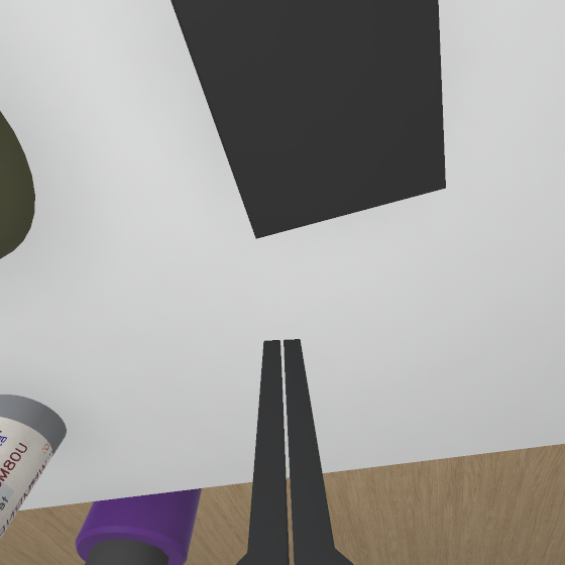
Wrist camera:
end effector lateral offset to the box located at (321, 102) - Right by 9 millimetres
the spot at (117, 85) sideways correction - Left by 57 millimetres
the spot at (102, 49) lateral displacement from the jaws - Left by 59 millimetres
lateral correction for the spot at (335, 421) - Right
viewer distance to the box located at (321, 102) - 78 millimetres
